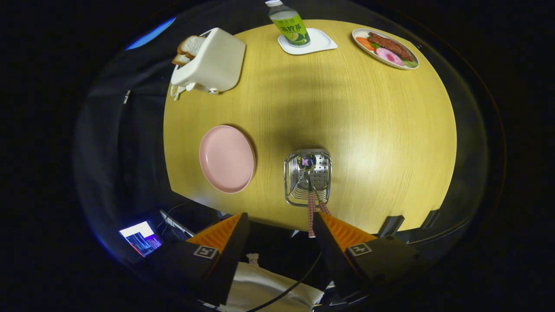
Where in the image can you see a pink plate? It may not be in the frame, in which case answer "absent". (226, 158)
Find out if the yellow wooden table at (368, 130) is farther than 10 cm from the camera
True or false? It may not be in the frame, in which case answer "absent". True
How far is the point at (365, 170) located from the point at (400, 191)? Approximately 11.8 cm
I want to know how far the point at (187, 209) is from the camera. Approximately 97.4 cm
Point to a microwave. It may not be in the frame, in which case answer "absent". absent
